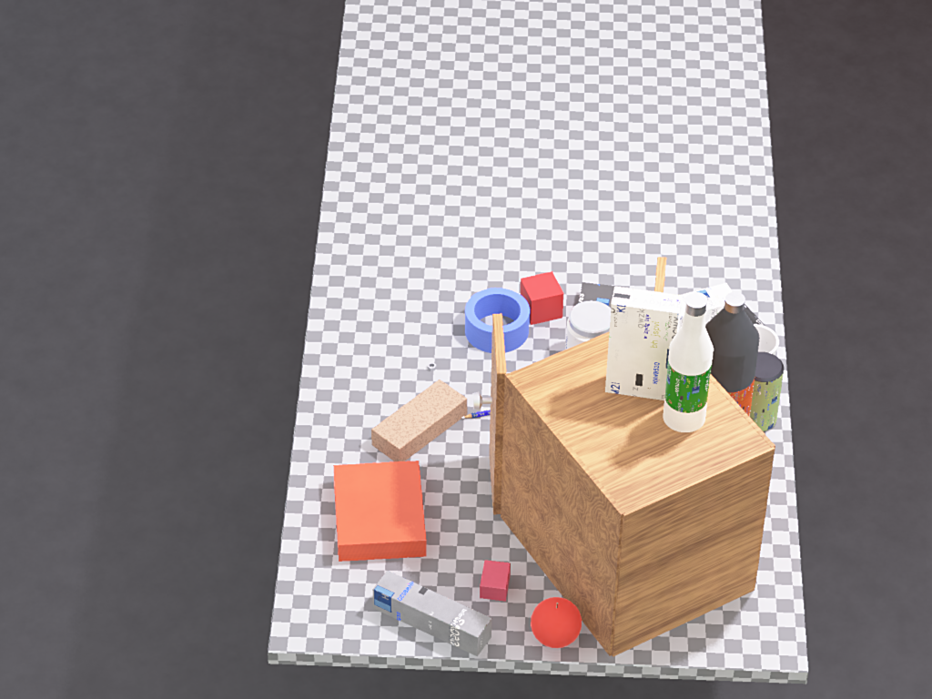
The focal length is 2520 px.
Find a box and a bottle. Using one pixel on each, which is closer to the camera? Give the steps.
Box: at (419, 421), depth ≈ 394.5 cm
Bottle: at (689, 369), depth ≈ 346.9 cm
Comparison: 346.9 < 394.5
Answer: bottle
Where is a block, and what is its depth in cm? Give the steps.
Position in the image: (542, 297)
Edges: (537, 275), (547, 320)
Size in the image = sqrt((547 - 537)^2 + (320 - 275)^2) = 46 px
True size ≈ 7.6 cm
Depth = focal length * true size / size in the image = 2520 * 7.6 / 46 = 416.3 cm
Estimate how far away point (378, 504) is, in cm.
382.1
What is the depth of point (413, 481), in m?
3.855
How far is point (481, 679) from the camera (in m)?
4.486
